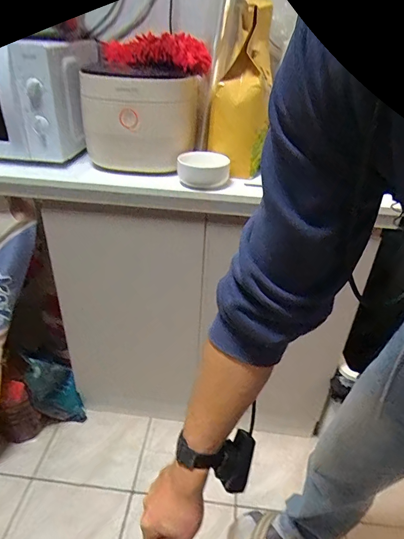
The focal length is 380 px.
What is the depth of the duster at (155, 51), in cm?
86.7
